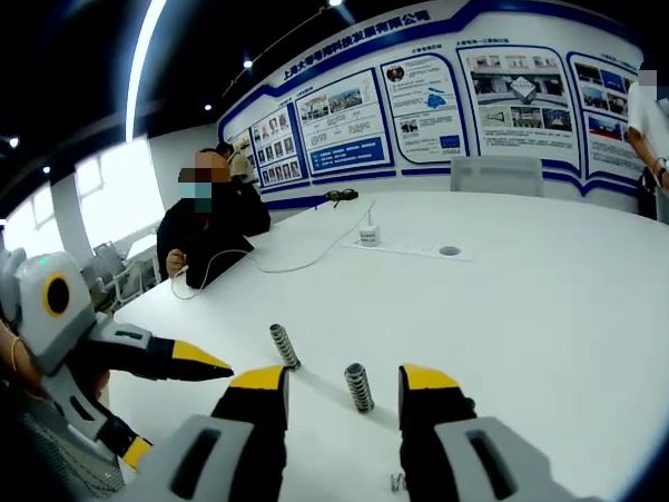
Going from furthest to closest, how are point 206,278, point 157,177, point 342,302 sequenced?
point 157,177
point 206,278
point 342,302

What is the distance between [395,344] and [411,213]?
529 millimetres

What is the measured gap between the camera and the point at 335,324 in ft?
0.938

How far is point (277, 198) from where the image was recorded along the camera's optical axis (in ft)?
12.103

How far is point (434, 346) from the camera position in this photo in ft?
0.698

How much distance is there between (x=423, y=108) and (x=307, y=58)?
163.2cm

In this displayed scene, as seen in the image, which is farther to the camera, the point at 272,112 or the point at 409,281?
the point at 272,112

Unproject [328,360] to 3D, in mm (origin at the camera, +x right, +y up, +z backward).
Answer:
(-7, -117, -232)

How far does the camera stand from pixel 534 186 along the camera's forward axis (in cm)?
64.3

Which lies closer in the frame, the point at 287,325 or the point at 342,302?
the point at 287,325

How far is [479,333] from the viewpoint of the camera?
0.207m

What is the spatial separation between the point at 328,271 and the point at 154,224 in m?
4.630

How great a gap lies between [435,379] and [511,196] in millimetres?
919

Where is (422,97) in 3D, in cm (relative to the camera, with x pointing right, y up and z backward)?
(77.2, 139.6, -167.0)

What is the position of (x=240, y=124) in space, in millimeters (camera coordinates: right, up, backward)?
(-1673, 2250, -3475)

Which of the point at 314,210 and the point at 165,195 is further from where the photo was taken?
the point at 165,195

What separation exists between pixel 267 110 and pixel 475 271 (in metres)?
3.600

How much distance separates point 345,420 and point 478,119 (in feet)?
7.047

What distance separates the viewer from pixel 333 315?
1.001ft

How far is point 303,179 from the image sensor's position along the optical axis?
10.250ft

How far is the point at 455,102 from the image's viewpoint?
1503mm

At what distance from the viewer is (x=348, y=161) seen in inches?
99.77

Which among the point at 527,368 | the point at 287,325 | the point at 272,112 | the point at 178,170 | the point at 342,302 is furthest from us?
the point at 178,170
